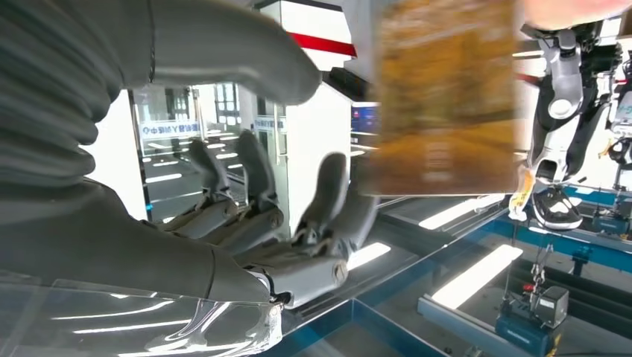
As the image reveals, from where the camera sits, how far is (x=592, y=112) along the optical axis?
1447 mm

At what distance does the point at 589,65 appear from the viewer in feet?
4.541

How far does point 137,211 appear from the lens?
2851 mm

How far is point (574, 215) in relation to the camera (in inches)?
64.96

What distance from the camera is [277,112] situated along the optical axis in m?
3.286

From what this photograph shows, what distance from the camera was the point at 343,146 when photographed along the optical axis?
3910 millimetres

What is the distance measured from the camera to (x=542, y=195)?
1714mm

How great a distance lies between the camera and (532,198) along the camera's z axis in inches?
68.59
